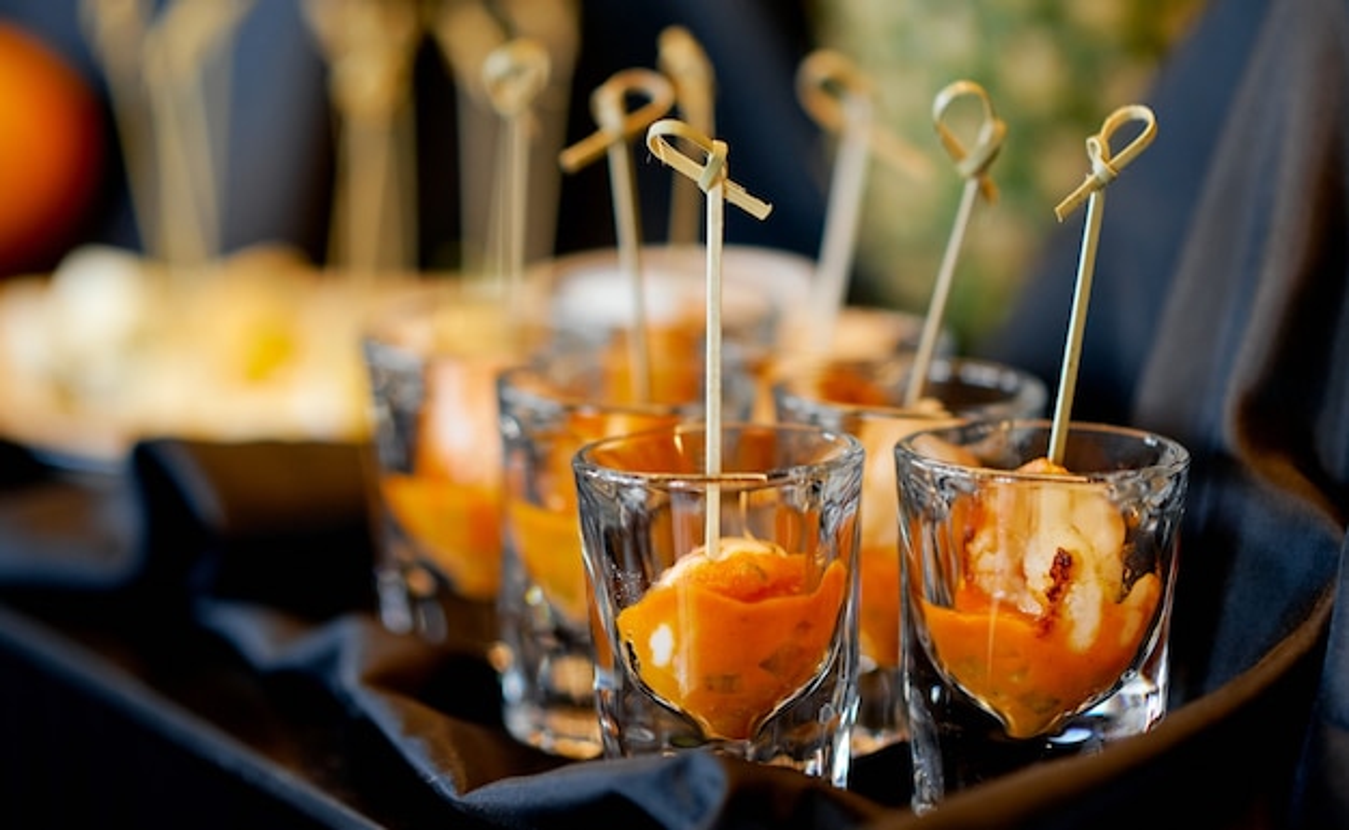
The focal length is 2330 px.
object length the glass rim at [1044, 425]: 1.9 inches.
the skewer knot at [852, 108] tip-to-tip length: 1.4 inches.
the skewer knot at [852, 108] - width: 0.5 inches.
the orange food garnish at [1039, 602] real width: 1.5 inches.
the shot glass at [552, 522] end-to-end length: 3.1 inches.
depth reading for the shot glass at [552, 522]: 17.6 inches.
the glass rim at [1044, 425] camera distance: 15.9 inches.
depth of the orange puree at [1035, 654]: 14.8 inches.
